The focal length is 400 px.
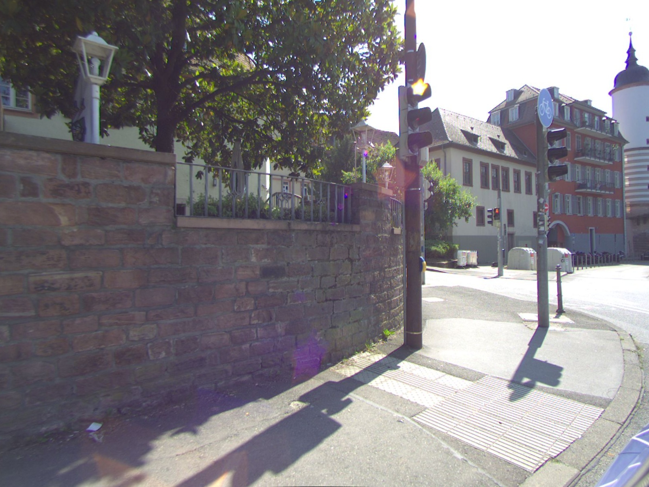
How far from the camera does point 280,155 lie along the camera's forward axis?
913 cm

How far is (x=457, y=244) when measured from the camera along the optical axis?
1074 inches

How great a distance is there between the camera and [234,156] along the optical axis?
992 cm

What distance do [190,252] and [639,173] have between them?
7057cm

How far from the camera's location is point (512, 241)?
39571mm

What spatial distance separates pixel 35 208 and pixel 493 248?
38295 mm

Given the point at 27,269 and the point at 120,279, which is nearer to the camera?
the point at 27,269

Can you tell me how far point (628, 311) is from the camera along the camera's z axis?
8.74 meters

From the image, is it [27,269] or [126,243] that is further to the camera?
[126,243]

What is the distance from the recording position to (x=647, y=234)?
56427 mm

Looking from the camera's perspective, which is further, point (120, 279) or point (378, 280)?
point (378, 280)

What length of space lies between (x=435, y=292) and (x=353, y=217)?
20.2ft

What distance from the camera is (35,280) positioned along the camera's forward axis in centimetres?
268

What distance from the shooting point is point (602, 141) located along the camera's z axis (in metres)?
51.8

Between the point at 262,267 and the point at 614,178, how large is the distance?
6346 cm

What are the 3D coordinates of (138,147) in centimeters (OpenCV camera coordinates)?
(-143, -71, 307)

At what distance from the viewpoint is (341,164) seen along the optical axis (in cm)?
3144

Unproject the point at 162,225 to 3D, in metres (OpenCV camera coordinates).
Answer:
(-1.31, -0.14, 3.24)

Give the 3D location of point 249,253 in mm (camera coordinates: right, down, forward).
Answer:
(-702, 92, 3776)

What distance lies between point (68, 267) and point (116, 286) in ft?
1.10

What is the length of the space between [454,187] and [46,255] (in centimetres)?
2858

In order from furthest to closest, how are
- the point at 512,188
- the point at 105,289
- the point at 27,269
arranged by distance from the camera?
the point at 512,188, the point at 105,289, the point at 27,269

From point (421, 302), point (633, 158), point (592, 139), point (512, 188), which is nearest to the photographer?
point (421, 302)
